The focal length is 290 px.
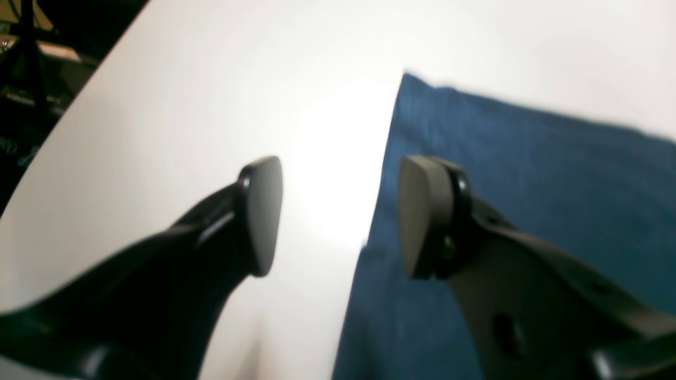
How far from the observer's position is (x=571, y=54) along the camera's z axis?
0.293 meters

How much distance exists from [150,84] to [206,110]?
0.224ft

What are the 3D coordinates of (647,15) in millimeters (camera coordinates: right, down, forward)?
(335, -196, 306)

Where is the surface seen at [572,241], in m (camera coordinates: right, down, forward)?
(0.192, 0.041, 0.239)

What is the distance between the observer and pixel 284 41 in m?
0.301

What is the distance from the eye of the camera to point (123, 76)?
283mm

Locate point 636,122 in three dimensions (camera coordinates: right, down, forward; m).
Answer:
(0.274, -0.066, 0.264)

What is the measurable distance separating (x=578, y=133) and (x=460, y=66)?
12.8 cm

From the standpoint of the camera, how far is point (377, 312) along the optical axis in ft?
0.712

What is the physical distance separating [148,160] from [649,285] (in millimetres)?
422

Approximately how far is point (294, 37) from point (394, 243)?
23.7cm

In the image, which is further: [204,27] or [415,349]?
[204,27]

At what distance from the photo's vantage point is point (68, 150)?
0.848 ft

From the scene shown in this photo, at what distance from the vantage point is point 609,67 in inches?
11.22

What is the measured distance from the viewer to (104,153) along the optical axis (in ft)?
0.833

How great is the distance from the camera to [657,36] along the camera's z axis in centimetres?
29.6

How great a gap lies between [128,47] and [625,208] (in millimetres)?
499

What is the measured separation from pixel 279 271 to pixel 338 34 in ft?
0.813

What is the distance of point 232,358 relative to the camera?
0.202m
